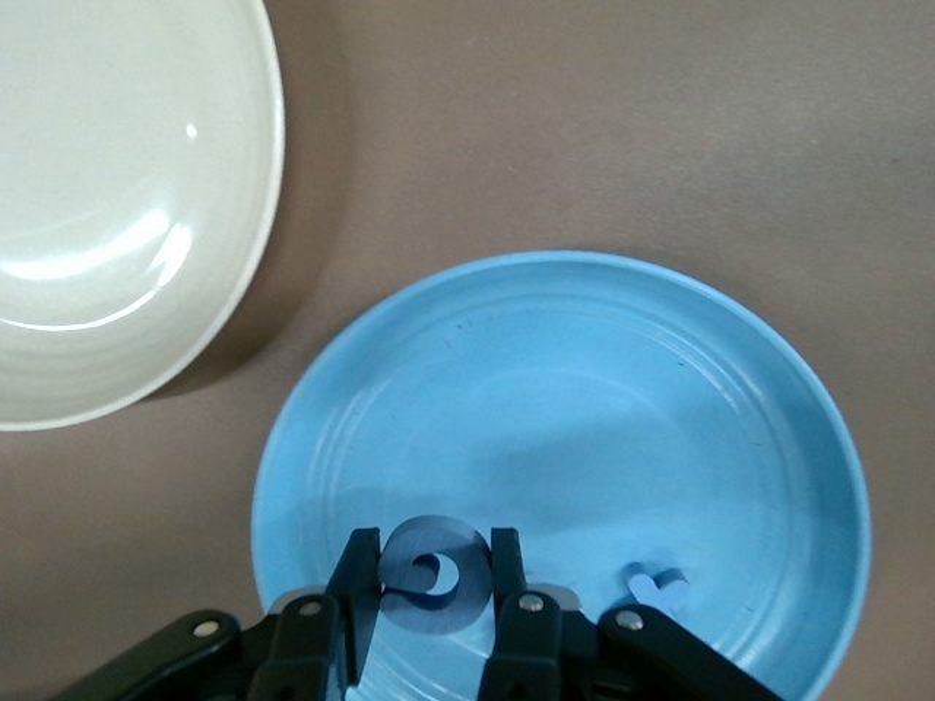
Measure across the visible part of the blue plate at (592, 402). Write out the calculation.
Actual span ≈ 18.3 cm
Edges: (287, 404), (866, 506)
Span in the image = sqrt((866 - 287)^2 + (506 - 404)^2) = 588 px
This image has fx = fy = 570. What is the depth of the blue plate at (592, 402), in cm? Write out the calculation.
Distance from the camera = focal length * actual span / span in the image = 570 * 18.3 / 588 = 17.7 cm
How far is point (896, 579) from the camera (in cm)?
20.5
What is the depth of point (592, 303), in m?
0.18
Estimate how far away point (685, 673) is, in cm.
9.3
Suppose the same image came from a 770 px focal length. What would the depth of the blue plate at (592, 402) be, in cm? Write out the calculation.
Distance from the camera = focal length * actual span / span in the image = 770 * 18.3 / 588 = 24.0 cm
